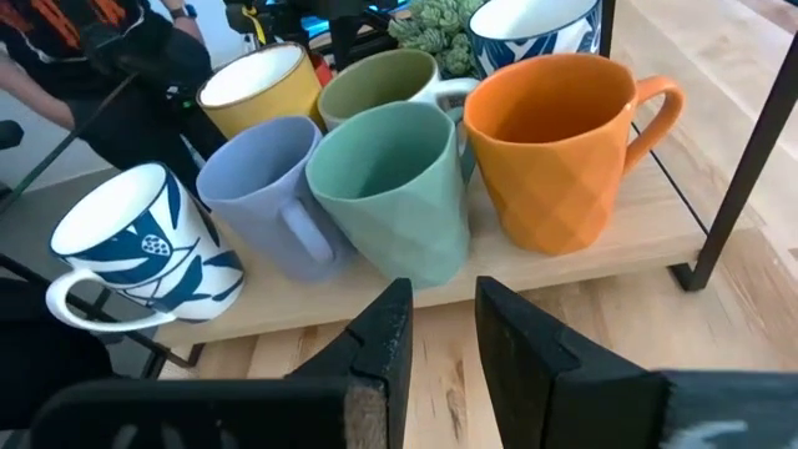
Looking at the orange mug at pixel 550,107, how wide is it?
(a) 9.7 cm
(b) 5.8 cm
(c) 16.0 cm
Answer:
(a)
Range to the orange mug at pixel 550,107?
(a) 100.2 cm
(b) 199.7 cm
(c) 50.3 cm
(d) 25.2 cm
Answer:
(d)
